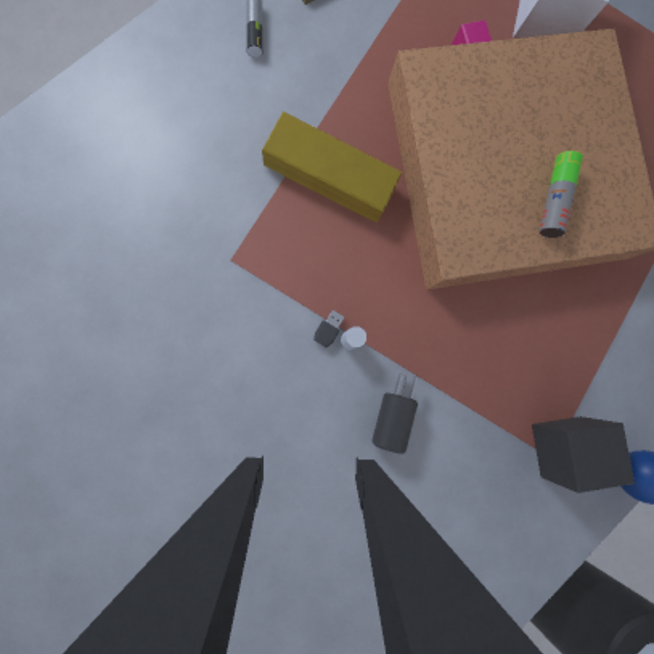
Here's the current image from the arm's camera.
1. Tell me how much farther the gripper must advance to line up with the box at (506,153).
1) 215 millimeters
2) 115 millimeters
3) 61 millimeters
1)
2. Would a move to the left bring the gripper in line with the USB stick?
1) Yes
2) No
2)
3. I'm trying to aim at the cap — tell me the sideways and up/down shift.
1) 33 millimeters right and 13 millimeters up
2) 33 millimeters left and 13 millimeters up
1)
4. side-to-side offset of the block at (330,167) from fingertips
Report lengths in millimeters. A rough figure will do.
15 millimeters right
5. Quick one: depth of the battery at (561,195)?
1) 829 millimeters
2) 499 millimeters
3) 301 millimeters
3)
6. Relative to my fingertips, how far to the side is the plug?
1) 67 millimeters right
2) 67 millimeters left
1)
